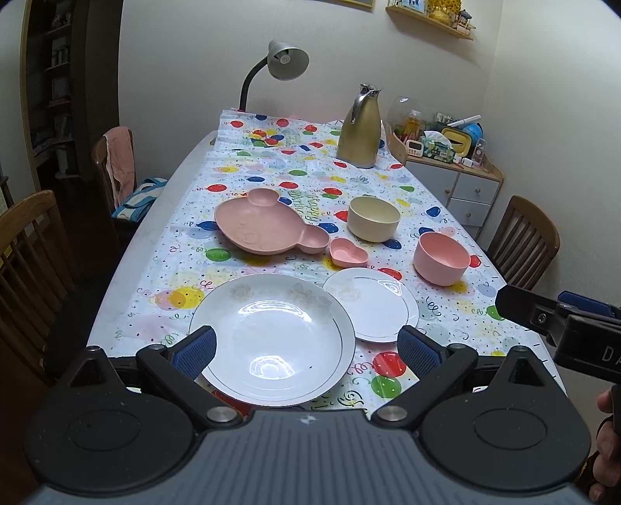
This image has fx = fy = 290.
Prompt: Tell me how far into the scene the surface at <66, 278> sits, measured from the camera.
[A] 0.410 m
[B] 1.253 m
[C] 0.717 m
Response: [C]

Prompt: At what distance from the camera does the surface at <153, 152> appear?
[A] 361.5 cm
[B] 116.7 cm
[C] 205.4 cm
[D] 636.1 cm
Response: [B]

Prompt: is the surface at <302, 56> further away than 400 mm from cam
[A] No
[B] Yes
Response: [B]

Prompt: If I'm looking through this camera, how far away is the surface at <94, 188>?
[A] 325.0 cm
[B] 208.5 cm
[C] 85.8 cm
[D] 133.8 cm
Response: [B]

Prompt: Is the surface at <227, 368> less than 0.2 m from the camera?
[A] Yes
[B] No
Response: [B]

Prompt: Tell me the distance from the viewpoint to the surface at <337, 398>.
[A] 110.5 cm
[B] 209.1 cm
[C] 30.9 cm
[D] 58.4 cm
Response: [C]

